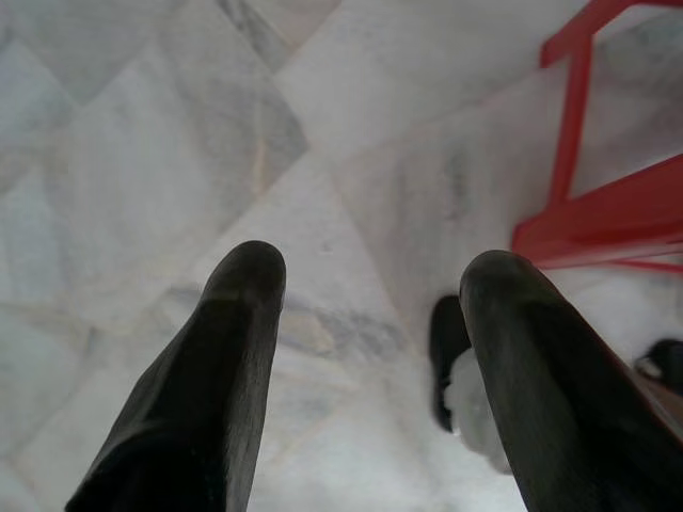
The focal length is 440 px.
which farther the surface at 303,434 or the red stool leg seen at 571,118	the surface at 303,434
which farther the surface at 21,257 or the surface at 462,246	the surface at 21,257
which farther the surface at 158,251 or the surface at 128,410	the surface at 158,251
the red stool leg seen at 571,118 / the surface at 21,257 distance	0.925 metres
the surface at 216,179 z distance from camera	0.706 metres
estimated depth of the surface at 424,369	0.659 metres
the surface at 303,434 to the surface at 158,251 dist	0.383 metres
